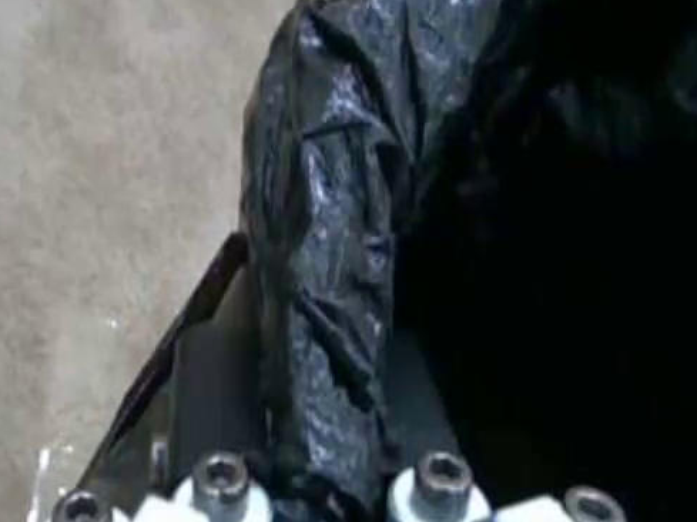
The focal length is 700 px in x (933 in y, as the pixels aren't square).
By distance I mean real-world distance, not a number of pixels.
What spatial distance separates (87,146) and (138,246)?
3.54 inches

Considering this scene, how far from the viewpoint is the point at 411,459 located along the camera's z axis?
0.331ft

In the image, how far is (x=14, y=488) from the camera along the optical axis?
417mm

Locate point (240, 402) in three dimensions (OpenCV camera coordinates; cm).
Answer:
(-1.7, 1.6, 10.6)

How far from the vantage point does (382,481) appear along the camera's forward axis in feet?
0.32

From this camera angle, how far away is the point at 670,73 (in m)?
0.19

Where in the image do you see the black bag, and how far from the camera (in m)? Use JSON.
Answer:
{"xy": [338, 374], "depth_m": 0.102}

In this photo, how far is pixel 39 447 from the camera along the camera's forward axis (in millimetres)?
440

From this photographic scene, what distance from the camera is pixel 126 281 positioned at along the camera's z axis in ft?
1.80

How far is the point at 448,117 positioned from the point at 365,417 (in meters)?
0.05

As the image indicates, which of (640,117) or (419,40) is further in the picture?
(640,117)

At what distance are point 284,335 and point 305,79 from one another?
0.114 feet

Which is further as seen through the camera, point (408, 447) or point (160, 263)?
point (160, 263)

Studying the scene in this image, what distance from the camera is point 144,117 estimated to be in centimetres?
65.9

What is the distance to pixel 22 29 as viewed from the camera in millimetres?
625

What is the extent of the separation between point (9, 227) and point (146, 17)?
291mm

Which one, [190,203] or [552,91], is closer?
[552,91]

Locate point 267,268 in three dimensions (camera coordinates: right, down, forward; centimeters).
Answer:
(-1.3, 0.1, 11.1)
